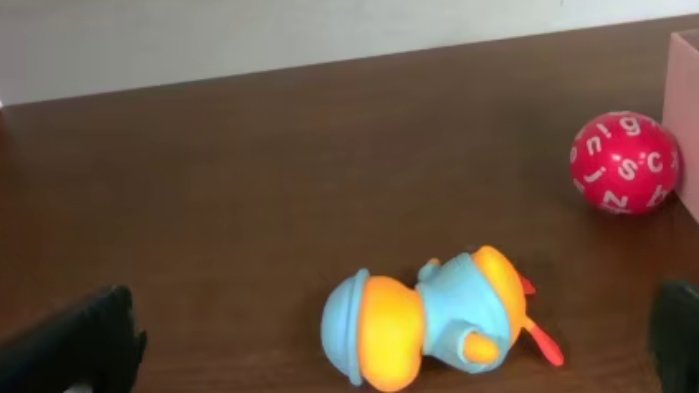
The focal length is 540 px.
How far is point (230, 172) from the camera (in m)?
0.464
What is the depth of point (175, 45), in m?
0.646
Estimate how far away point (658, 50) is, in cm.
53.5
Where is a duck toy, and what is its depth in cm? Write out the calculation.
Position in the image: (455, 319)
Edge pixels: (321, 337), (527, 305)
Span in pixels = √((527 − 321)² + (337 − 305)²) = 208 px
Physical span ≈ 10.2 cm
Depth = focal length × physical span / span in pixels = 540 × 10.2 / 208 = 26.5 cm
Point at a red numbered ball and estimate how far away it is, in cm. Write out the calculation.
Position in the image: (623, 151)
Edge pixels: (570, 163), (679, 163)
Span in pixels = 679 − 570 = 109 px
Physical span ≈ 6.4 cm
Depth = focal length × physical span / span in pixels = 540 × 6.4 / 109 = 31.7 cm
